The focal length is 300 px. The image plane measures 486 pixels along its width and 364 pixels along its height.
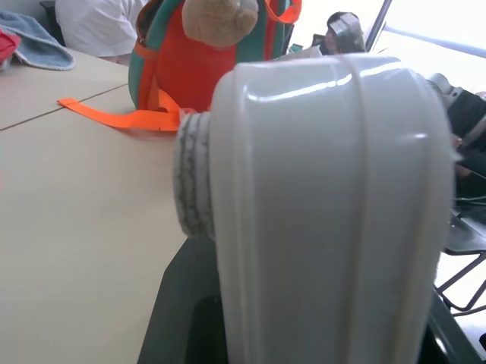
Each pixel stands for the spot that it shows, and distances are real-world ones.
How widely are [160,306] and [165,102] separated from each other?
349 millimetres

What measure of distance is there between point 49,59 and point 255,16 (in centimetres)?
39.9

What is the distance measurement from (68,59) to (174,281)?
23.41 inches

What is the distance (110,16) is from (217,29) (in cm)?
81.1

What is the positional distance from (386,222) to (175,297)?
4.3 centimetres

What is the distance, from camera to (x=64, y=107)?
1.198ft

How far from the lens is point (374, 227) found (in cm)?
5.4

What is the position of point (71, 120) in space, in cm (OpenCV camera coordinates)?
(-19.6, -7.2, 34.3)

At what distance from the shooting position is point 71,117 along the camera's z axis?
1.134 feet

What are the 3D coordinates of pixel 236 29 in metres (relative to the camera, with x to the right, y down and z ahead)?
(-0.006, -0.155, 0.300)

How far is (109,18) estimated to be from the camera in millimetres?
916

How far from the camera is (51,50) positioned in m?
0.518

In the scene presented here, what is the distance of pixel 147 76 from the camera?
14.68 inches

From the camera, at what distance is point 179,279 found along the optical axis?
0.206 ft

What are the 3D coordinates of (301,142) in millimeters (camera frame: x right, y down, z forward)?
(10, -7, 52)

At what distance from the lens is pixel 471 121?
12.84 inches

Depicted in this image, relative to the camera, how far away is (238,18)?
0.289m
